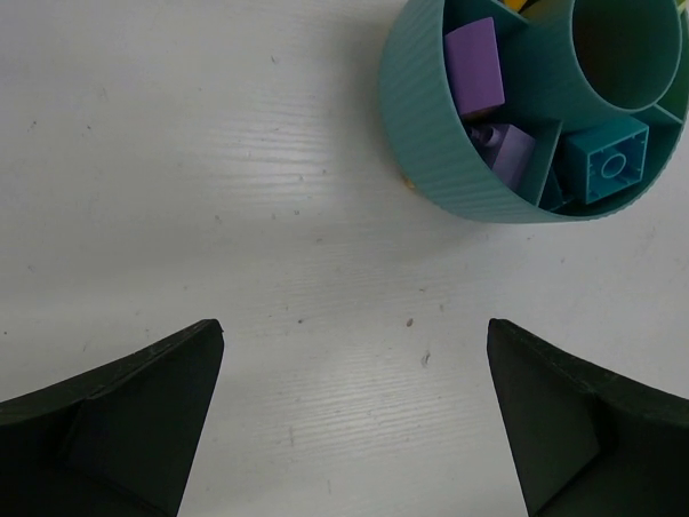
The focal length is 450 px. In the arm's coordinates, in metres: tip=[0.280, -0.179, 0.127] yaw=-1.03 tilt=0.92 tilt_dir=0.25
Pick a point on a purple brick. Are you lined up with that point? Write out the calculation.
Purple brick: pixel (471, 46)
Where the gripper would land, going straight down: (288, 304)
Offset right in the image ≈ 0.052 m
Offset up in the image ≈ 0.106 m
Image right, in the arm's axes = (cos(yaw), sin(yaw)) = (cos(-1.03), sin(-1.03)) = (0.515, -0.857)
Image up, in the arm's axes = (-sin(yaw), cos(yaw)) = (0.857, 0.515)
Move = offset right × image right + offset up × image up = 0.052 × (0.515, -0.857) + 0.106 × (0.857, 0.515) = (0.118, 0.010) m
Target = tip + move = (0.280, -0.179) + (0.118, 0.010) = (0.398, -0.169) m
Length of the move = √(0.118² + 0.010²) = 0.118 m
Lined up (within 0.02 m)? 0.118 ≥ 0.02, so no
